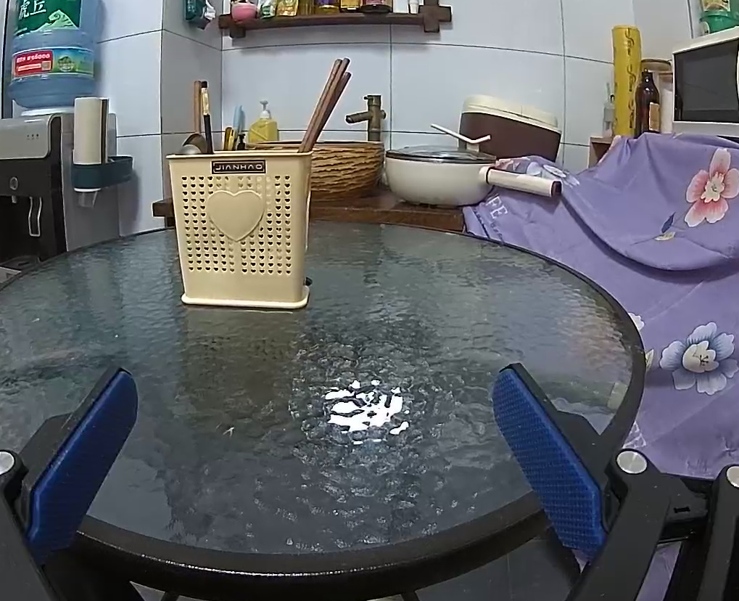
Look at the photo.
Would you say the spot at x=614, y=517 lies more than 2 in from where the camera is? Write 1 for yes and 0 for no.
1
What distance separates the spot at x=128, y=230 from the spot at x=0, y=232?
~39.9 cm
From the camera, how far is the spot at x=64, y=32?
~78.6 cm
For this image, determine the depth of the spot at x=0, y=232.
~92.3 cm
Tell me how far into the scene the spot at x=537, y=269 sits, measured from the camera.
~61.2 cm
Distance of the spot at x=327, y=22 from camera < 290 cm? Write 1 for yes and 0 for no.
1
